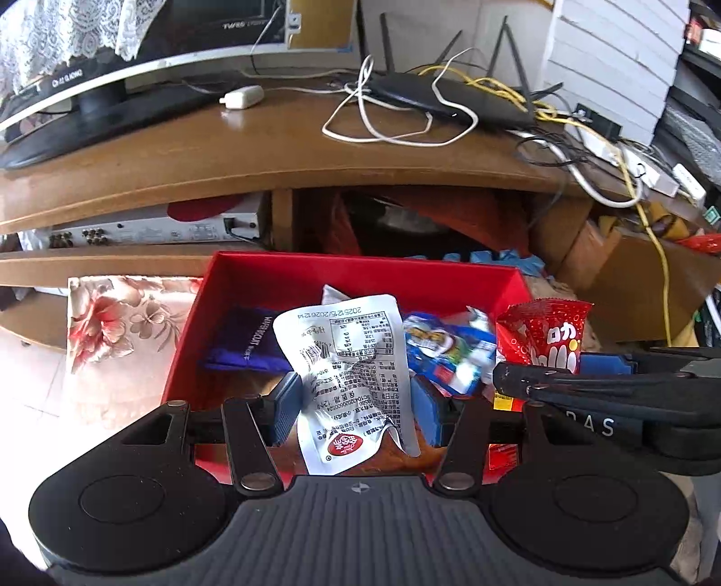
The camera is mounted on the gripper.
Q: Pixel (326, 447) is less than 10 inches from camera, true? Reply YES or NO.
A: YES
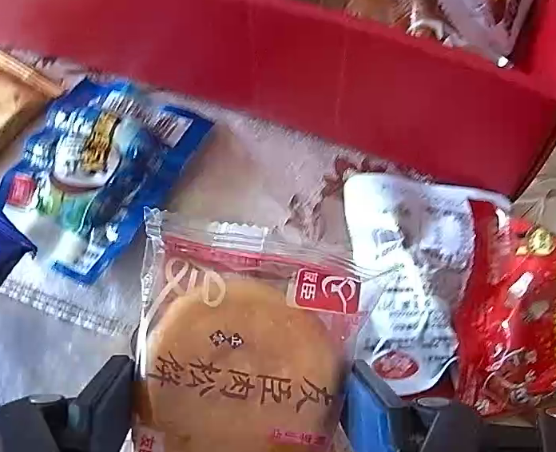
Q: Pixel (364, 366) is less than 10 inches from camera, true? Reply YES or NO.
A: YES
